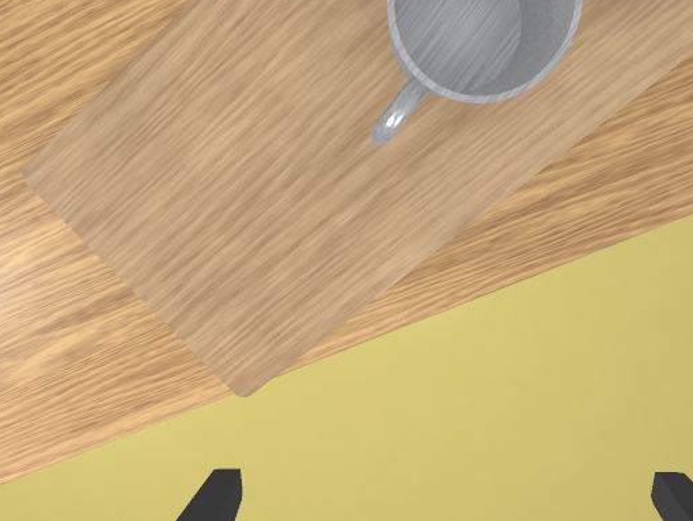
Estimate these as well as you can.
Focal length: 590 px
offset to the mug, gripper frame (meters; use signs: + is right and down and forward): 0.040, -0.097, 0.275
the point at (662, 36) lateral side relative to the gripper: right
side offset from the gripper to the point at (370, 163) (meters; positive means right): -0.023
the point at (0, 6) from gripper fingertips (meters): 0.386
